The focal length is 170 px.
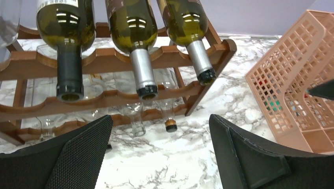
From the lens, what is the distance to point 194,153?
1.493ft

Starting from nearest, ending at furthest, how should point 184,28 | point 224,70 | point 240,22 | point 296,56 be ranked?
point 184,28
point 296,56
point 224,70
point 240,22

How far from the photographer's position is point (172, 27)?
0.947ft

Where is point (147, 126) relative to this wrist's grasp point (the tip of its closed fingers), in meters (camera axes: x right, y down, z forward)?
(-0.050, 0.063, 0.319)

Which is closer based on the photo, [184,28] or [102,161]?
[102,161]

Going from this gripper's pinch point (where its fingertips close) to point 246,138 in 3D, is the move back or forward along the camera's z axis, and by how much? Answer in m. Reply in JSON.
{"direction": "back", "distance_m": 0.058}

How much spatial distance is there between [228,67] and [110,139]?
49.8cm

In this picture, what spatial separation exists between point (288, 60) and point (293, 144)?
0.241 meters

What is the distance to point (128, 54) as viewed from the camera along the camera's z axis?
0.846ft

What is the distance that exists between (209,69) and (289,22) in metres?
0.831

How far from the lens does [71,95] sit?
0.666 feet

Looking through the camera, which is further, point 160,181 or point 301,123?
point 301,123

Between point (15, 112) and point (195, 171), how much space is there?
1.294 feet

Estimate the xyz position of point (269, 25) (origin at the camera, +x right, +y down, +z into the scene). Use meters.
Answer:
(0.484, -0.338, 0.812)

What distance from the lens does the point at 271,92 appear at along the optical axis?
54.9cm

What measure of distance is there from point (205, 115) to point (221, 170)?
412mm

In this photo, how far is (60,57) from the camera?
210mm

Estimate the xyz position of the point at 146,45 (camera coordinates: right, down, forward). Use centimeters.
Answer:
(-3.3, -7.5, 24.9)

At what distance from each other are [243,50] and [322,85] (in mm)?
500

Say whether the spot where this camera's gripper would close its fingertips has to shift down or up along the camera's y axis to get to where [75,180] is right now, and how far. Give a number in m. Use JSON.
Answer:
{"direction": "down", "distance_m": 0.025}

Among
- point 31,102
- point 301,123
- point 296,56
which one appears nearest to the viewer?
point 31,102

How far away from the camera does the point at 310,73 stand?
0.502 metres

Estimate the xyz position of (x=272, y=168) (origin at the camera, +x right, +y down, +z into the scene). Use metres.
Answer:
(0.040, 0.027, 0.064)

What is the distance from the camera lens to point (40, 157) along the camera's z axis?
0.063m

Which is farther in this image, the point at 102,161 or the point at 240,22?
the point at 240,22

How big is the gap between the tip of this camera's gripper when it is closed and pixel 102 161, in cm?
5.6

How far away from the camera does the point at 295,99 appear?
0.547 metres
